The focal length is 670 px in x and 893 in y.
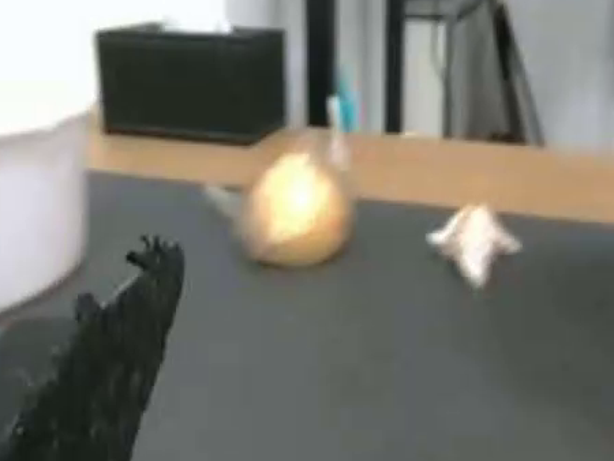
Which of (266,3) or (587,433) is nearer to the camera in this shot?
(587,433)

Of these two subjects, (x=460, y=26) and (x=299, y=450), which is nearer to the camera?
(x=299, y=450)

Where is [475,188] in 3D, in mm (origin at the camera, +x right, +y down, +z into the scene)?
(171, -32, 661)

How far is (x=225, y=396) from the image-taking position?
367mm

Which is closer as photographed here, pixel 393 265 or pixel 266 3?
pixel 393 265

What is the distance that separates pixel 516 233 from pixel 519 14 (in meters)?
2.543

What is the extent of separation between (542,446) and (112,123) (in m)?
0.679

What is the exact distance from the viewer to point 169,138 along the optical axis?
0.850 meters

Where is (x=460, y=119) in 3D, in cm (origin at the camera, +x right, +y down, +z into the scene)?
(53.4, -29.0, 227.9)

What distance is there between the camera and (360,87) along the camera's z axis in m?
1.586

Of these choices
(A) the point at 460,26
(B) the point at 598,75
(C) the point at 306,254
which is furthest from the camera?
(B) the point at 598,75

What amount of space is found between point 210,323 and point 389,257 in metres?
0.150

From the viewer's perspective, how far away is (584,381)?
358 mm

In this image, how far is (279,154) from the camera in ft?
2.617

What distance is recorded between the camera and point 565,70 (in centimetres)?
285.0

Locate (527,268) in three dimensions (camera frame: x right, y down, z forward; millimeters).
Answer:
(167, 21, 489)

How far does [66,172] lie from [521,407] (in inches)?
12.29

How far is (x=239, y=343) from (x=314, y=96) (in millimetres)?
677

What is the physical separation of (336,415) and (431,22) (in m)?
1.675

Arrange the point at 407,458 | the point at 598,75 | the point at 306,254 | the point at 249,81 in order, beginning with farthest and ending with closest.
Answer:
the point at 598,75, the point at 249,81, the point at 306,254, the point at 407,458

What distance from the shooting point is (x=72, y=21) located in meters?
1.013

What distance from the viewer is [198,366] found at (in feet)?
1.288

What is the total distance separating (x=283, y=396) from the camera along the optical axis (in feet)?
1.194
